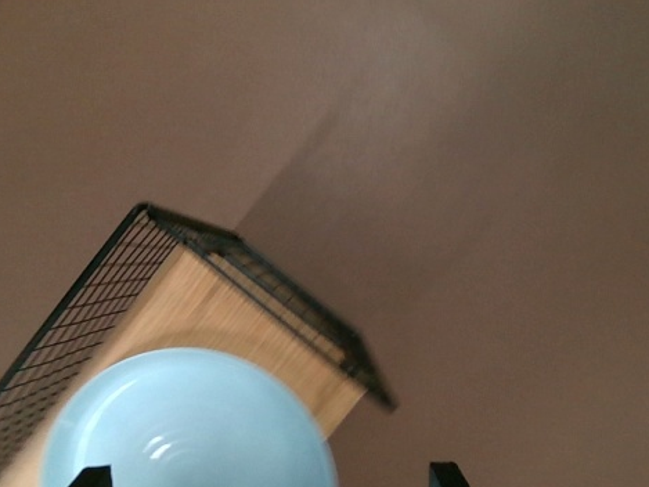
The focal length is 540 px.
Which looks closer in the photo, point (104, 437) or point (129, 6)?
point (104, 437)

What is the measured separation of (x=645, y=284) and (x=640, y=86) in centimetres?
17.9

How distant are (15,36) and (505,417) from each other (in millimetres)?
582

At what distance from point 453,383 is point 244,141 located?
0.976 feet

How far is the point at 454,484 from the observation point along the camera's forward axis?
0.425 ft

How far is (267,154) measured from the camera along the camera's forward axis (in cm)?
50.0

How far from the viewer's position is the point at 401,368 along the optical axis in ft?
1.631

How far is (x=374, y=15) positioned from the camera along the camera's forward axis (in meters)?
0.502

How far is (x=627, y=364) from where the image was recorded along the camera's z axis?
0.495 metres

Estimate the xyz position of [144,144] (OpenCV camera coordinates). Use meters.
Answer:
(-0.169, -0.092, 0.501)

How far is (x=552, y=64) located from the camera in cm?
50.0

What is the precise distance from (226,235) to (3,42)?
28.4 centimetres

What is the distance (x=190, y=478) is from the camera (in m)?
0.315

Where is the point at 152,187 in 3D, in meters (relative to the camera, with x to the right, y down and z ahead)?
(-0.161, -0.052, 0.501)

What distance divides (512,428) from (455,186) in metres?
0.232

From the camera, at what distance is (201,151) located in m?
0.501

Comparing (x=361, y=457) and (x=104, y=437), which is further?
(x=361, y=457)

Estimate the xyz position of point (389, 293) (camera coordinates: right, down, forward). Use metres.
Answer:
(0.060, 0.047, 0.498)

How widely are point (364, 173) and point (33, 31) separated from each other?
0.337m

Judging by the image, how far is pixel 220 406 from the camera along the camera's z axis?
32.0 centimetres
